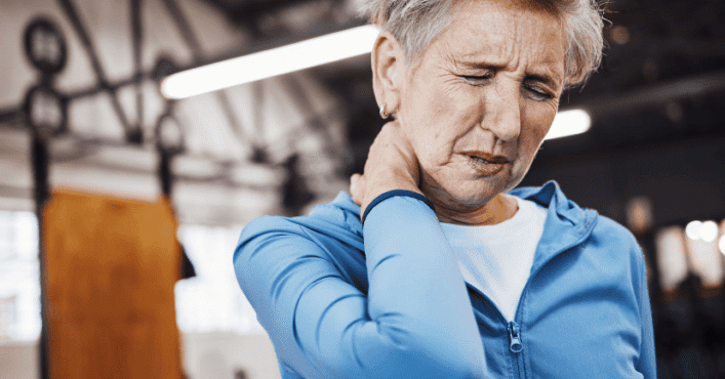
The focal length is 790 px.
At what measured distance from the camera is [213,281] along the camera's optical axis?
910 centimetres

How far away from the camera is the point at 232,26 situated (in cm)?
997

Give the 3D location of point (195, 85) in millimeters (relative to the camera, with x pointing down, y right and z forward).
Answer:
(-652, -1046, 4998)

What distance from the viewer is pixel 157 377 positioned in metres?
6.40

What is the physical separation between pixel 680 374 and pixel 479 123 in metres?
7.68

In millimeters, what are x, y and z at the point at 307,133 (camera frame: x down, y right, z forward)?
(-762, -753, 10843)

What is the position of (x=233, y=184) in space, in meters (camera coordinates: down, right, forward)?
(-0.06, -1.57, 9.74)

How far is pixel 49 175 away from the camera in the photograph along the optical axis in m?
7.29

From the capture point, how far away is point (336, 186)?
10.9m

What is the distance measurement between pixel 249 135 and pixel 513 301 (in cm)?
921

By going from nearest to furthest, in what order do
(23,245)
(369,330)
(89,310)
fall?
(369,330) < (89,310) < (23,245)

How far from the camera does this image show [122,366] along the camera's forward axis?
6101 millimetres

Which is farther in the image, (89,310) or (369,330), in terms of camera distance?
(89,310)

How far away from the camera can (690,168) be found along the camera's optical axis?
36.8ft

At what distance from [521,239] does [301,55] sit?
3.56 metres

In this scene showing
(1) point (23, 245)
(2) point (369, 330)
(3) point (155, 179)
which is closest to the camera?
(2) point (369, 330)

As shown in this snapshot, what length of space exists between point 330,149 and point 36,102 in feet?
14.2

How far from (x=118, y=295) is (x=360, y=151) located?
4.88 m

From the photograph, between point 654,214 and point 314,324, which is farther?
point 654,214

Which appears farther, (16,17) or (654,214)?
(654,214)

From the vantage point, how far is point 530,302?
960mm

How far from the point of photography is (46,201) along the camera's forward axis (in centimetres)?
597

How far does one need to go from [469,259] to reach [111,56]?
7.81 metres
